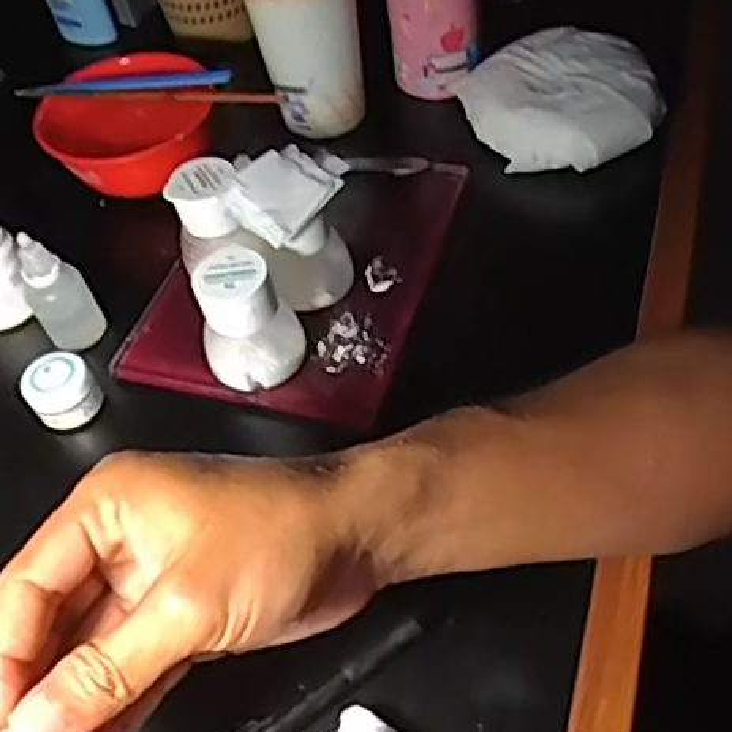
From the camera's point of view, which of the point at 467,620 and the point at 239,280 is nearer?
the point at 467,620

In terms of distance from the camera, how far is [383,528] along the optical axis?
0.309 metres

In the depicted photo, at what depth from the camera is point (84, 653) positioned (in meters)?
0.287

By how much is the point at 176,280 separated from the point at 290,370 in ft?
0.331

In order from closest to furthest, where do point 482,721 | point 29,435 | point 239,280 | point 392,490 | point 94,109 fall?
point 392,490 < point 482,721 < point 239,280 < point 29,435 < point 94,109

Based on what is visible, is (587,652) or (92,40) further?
(92,40)

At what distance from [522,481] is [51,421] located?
264mm

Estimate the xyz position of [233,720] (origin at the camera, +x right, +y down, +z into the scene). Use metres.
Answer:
(-0.054, 0.146, 0.381)

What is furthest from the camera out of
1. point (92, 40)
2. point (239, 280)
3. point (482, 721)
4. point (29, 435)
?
point (92, 40)

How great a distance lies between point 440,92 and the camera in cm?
60.9

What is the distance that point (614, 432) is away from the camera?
1.124 ft

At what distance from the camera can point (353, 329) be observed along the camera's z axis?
1.589 feet

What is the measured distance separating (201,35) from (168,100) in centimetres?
14.3

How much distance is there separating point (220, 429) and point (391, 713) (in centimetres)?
19.8

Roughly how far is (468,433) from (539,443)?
1.15 inches

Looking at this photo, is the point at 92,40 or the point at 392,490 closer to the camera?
the point at 392,490

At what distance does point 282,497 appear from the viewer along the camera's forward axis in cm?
29.8

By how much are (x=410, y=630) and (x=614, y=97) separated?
0.344 meters

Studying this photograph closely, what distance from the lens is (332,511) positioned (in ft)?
0.979

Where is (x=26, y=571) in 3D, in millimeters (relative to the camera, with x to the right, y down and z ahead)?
(-108, 65, 299)

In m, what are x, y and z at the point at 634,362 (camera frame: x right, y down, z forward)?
(0.111, -0.001, 0.360)

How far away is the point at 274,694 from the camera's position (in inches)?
15.10

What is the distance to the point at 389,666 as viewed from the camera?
37.5 cm
